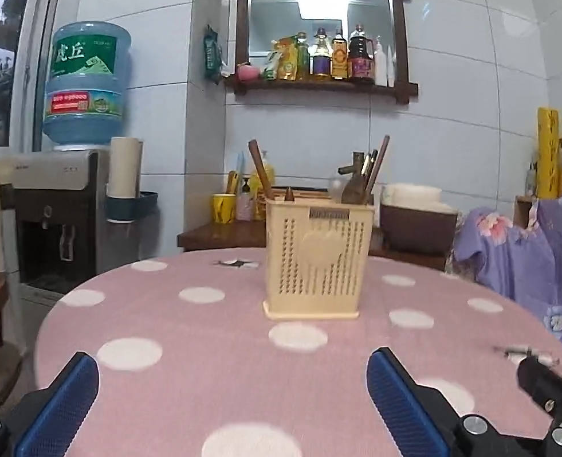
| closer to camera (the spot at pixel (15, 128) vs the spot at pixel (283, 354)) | spot at pixel (283, 354) |
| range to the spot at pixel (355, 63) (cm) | 119 |
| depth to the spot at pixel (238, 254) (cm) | 79 |
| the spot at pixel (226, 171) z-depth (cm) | 144 |
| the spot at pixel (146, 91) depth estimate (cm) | 103 |
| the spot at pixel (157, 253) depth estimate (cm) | 110 |
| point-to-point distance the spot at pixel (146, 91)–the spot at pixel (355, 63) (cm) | 75 |
